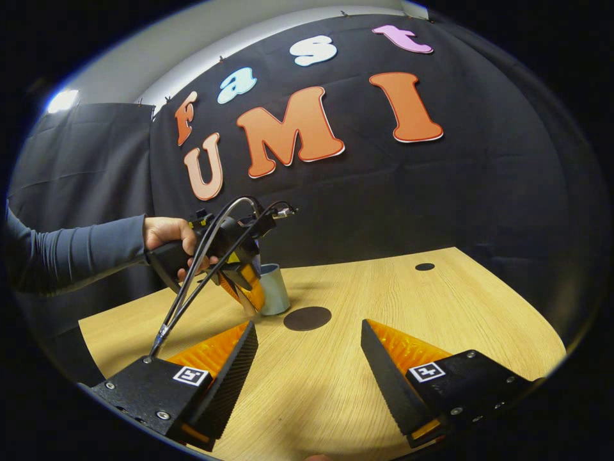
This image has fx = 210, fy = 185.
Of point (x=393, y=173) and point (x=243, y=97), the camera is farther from point (x=243, y=97).
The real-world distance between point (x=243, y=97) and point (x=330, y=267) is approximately 83 centimeters.
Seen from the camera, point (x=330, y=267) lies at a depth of 67 centimeters.
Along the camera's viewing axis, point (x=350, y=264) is 66 centimeters out.
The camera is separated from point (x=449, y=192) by 48 centimeters.
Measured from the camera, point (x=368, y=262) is 64 centimeters away.
